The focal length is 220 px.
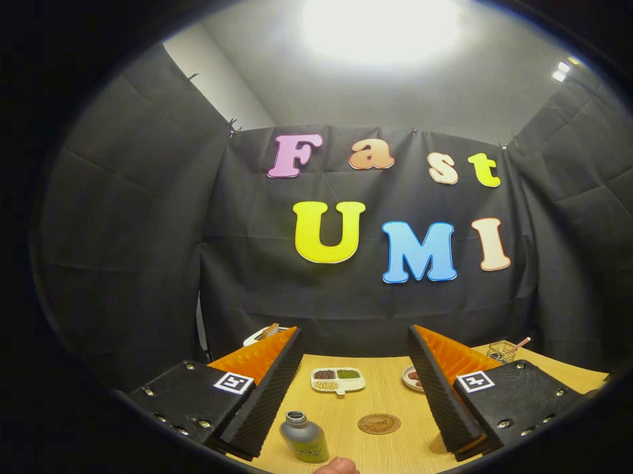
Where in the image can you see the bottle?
(304, 436)

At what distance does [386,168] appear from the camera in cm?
101.7

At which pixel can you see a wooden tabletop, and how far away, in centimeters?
(383,395), 40.4 centimeters

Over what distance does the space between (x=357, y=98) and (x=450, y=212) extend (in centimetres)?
179.8

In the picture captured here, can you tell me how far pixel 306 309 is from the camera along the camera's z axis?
0.843m

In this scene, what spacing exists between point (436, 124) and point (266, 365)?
2.634 metres

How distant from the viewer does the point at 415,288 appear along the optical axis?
81.0 cm

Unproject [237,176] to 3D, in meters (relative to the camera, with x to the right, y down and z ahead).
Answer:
(-0.427, -0.361, 1.052)

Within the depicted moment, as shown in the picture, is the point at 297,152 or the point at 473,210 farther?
the point at 297,152

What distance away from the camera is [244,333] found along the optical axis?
844 mm

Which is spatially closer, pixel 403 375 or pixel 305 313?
pixel 403 375

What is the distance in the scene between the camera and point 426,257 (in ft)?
2.780

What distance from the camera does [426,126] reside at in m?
1.868

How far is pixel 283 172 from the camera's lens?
1058mm

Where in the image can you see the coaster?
(379, 423)

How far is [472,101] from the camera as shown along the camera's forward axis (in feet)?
4.455

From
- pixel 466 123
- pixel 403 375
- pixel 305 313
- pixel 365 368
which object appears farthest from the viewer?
pixel 466 123

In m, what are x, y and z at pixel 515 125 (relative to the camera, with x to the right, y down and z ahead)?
(2.181, -1.588, 1.320)

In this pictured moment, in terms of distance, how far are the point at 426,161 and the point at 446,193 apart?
0.247m

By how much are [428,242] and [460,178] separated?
0.501 metres
